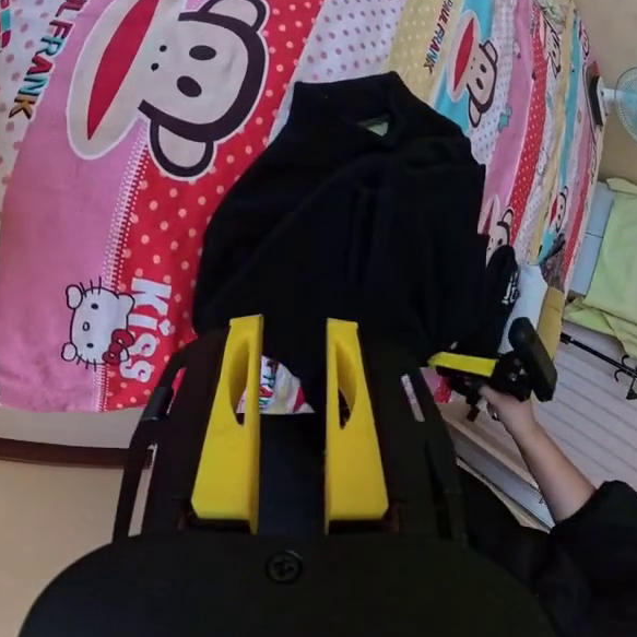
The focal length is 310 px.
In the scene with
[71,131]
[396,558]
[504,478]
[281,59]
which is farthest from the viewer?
[504,478]

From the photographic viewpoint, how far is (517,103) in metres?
0.428

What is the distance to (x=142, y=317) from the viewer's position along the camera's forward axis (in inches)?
8.90

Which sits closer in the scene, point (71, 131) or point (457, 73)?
point (71, 131)

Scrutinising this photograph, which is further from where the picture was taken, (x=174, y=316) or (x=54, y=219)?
(x=174, y=316)

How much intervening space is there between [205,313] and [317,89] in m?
0.223

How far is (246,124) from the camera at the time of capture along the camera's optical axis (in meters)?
0.221

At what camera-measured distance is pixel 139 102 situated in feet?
0.567

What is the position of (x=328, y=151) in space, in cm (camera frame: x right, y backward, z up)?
(1.1, -26.1, 15.5)

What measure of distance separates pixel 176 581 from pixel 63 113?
275 mm

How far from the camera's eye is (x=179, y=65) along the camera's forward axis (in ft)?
0.576

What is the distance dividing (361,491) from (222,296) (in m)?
0.211

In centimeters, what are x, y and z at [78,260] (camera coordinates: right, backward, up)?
(-17.9, -18.4, 4.5)

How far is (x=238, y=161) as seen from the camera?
9.08 inches

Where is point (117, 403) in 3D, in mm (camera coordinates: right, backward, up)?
(-190, -246, -80)

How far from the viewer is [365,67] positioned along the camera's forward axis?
251mm

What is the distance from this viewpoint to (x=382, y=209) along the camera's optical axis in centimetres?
29.9

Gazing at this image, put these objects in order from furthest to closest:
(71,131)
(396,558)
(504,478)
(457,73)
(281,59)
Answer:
(504,478), (457,73), (281,59), (71,131), (396,558)

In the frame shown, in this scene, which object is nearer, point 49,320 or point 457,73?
point 49,320

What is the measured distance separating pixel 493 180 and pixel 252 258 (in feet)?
1.504

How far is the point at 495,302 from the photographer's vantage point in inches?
20.85

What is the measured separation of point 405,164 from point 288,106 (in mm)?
137

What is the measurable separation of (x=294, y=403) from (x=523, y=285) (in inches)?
19.03
